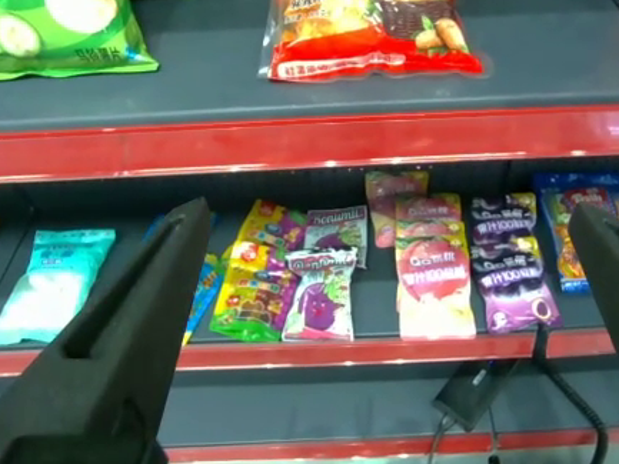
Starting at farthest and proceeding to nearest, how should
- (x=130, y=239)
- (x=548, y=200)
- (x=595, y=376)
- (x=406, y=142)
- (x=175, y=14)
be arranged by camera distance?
(x=595, y=376)
(x=130, y=239)
(x=548, y=200)
(x=175, y=14)
(x=406, y=142)

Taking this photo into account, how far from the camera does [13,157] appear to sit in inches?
15.92

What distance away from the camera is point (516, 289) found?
2.229ft

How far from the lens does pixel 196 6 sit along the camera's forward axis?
501 millimetres

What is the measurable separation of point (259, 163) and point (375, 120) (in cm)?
9.8

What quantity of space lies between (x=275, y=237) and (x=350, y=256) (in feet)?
0.463

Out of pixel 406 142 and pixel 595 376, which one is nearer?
pixel 406 142

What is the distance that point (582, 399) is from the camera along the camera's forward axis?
3.083 ft

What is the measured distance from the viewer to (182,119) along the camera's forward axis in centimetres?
38.0

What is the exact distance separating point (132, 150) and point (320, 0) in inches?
7.59

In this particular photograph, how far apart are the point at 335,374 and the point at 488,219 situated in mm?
491

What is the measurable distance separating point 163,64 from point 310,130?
162 mm

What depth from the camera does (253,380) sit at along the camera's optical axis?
1045mm

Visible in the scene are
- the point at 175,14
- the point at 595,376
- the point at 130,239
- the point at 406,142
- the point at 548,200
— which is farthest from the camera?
the point at 595,376

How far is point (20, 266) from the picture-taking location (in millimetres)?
871

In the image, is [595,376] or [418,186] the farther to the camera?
[595,376]

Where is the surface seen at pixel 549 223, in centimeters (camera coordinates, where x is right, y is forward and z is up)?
(38.9, 72.2, 1.4)

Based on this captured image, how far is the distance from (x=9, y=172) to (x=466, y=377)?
0.873 meters

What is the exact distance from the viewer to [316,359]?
0.692m

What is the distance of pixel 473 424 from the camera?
0.919 metres

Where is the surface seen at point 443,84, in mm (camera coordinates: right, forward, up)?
(109, 370, 119)

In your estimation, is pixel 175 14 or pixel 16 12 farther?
pixel 175 14

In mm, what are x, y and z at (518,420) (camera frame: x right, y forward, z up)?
(438, 936, -397)
